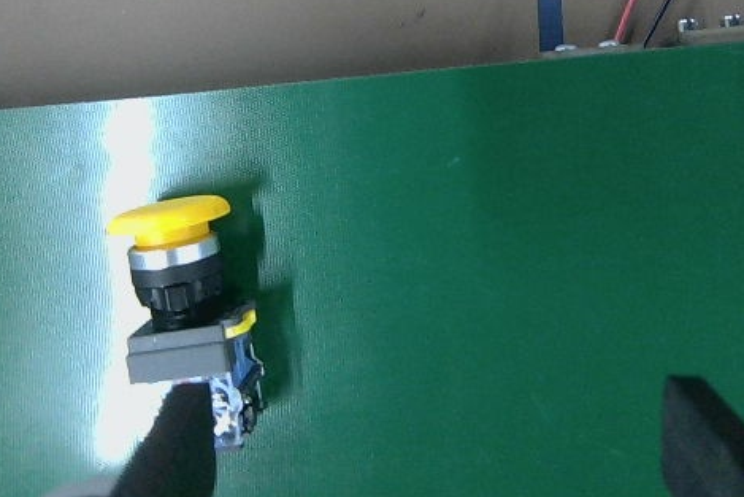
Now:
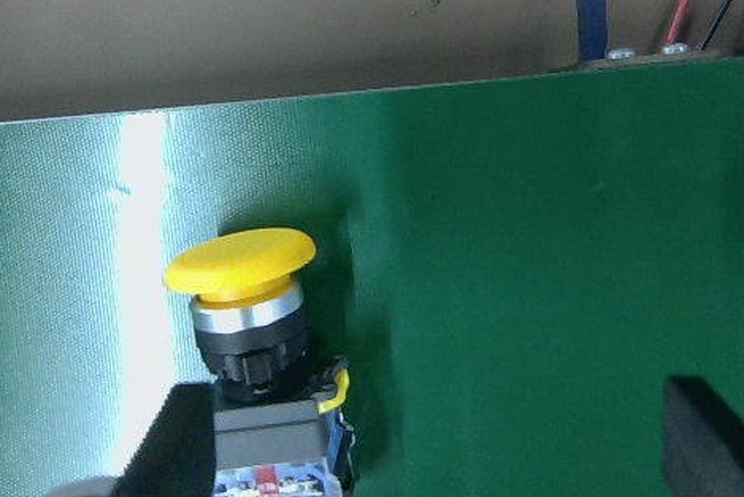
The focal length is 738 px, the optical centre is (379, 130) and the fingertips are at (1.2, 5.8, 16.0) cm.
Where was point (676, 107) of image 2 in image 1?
[609, 90]
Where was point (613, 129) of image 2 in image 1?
[556, 108]
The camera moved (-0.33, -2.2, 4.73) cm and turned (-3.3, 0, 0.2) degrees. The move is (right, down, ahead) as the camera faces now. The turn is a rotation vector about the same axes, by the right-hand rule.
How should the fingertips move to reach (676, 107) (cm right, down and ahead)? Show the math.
In image 1: (609, 90)
Lens distortion: small
With the camera's turn undone = (609, 90) rotated by (3.3, 0, -0.2) degrees = (610, 46)
Shift in x = 610 - 676 = -66 px
Pixels from centre = 610 - 379 = 231 px
Depth = (focal length · move right - pixels from centre · move ahead) / shift = (738 · (-0.33) - 231 · 4.73) / (-66) = (-243.54 - 1092.63) / (-66) = -1336.17 / (-66) = 20.2 cm
Right of the camera = (x - centre x) · depth / focal length = (676 - 379) · 20.2 / 738 = 8.1 cm
Down from the camera = (y - centre y) · depth / focal length = (107 - 130) · 20.2 / 738 = -0.6 cm
From the fingertips = (right, down, depth) - fingertips = (8.1, -0.6, 20.2) - (1.2, 5.8, 16.0) = (6.9, -6.4, 4.2) cm
If I closed now, would that point be between the fingertips? no
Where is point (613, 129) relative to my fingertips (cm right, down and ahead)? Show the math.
In image 1: (556, 108)
Lens distortion: small
With the camera's turn undone = (556, 108) rotated by (3.3, 0, -0.2) degrees = (556, 65)
Shift in y = 65 - 129 = -64 px
Pixels from centre = 65 - 130 = -65 px
Depth = (focal length · move down - pixels from centre · move ahead) / shift = (738 · (-2.2) - (-65) · 4.73) / (-64) = (-1623.6 - (-307.45)) / (-64) = -1316.15 / (-64) = 20.6 cm
Right of the camera = (x - centre x) · depth / focal length = (613 - 379) · 20.6 / 738 = 6.5 cm
Down from the camera = (y - centre y) · depth / focal length = (129 - 130) · 20.6 / 738 = 0.0 cm
From the fingertips = (right, down, depth) - fingertips = (6.5, 0.0, 20.6) - (1.2, 5.8, 16.0) = (5.3, -5.8, 4.6) cm
If I closed now, would that point be between the fingertips? no
